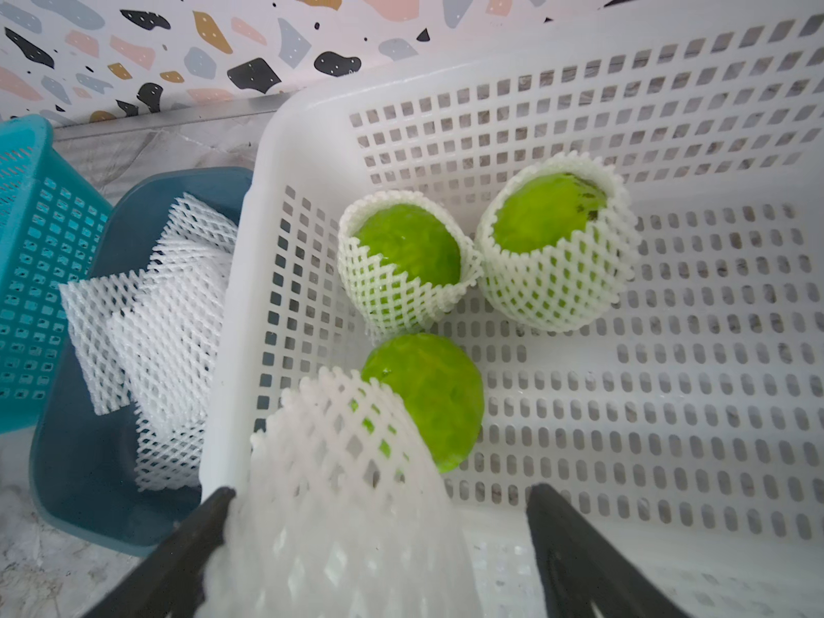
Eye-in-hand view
* **the dark blue tub at (83, 481) lateral displacement:** 0.221 meters left
* **the white basket at (699, 385) lateral displacement:** 0.174 meters right
* **the white basket at (699, 385) depth estimate:** 0.193 meters
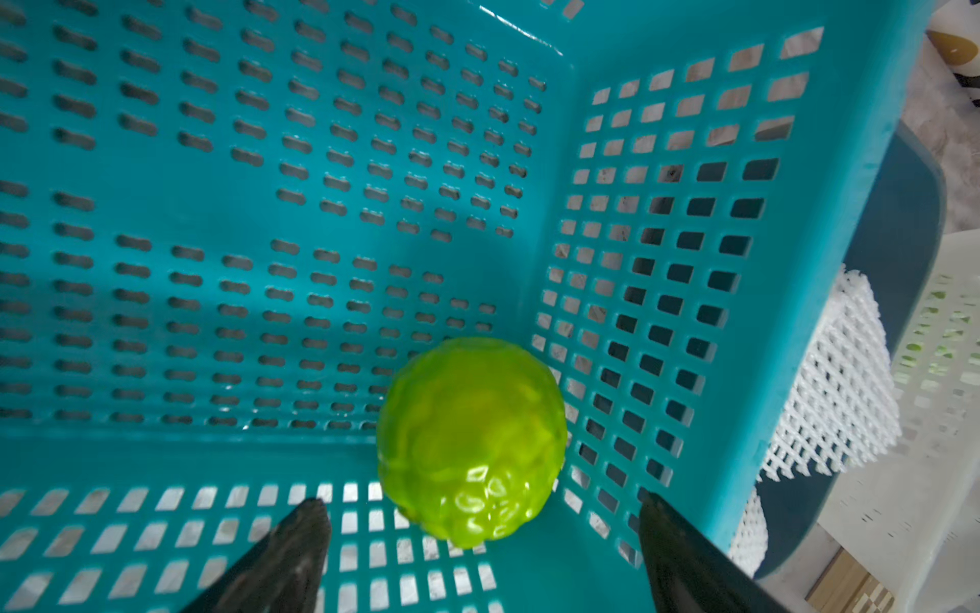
* **the bare custard apple lateral displacement:** 0.005 meters left
* **the bare custard apple depth estimate:** 0.108 meters
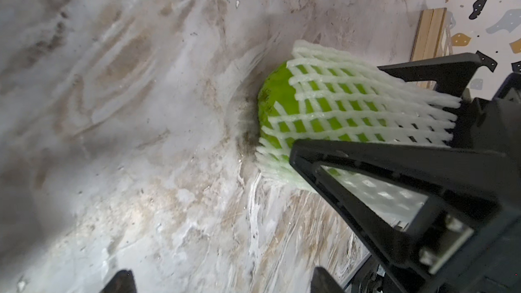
* **the netted custard apple at (328, 106) lateral displacement:** 0.054 meters right
* **the netted custard apple at (328, 106) depth estimate:** 0.148 meters
